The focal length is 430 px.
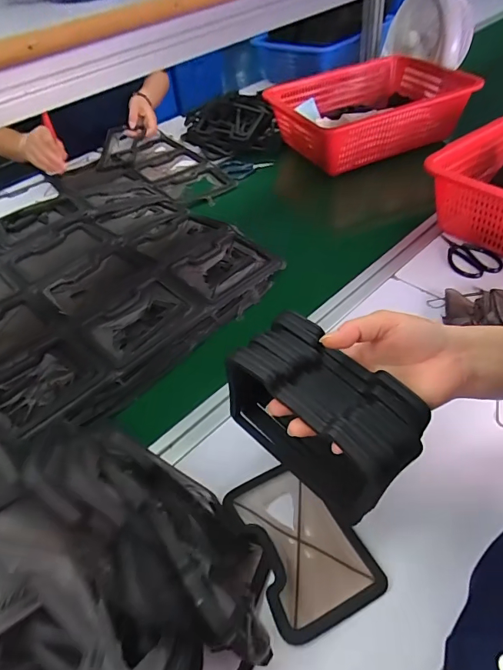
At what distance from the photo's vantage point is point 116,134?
108.6 cm

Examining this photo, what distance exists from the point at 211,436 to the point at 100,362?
0.632ft

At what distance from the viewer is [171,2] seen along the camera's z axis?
1.281 feet

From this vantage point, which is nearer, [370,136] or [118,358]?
[118,358]

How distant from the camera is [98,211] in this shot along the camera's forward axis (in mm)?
794

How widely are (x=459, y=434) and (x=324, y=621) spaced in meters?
0.239

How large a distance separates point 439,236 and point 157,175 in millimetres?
614

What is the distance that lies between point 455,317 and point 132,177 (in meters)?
0.742

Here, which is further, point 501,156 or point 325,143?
point 325,143

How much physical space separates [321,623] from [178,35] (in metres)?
0.558

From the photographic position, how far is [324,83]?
966 mm

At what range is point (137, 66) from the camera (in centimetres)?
41.2

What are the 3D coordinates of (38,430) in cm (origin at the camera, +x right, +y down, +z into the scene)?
(-24.6, 11.1, 49.4)

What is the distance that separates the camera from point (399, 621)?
1.176ft

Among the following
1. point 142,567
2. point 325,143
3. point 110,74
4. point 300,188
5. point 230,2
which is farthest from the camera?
point 300,188

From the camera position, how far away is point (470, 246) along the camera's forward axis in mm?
682

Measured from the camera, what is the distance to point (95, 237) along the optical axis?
0.743m

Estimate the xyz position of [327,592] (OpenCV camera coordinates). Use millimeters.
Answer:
(66, 225, 370)

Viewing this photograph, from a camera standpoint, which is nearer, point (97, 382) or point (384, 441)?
point (384, 441)

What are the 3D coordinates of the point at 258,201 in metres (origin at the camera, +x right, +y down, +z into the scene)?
(0.014, -0.286, 0.920)

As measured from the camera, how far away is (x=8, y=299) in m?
0.643

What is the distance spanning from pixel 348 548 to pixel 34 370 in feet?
1.432

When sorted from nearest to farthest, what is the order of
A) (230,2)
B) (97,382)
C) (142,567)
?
(142,567), (230,2), (97,382)
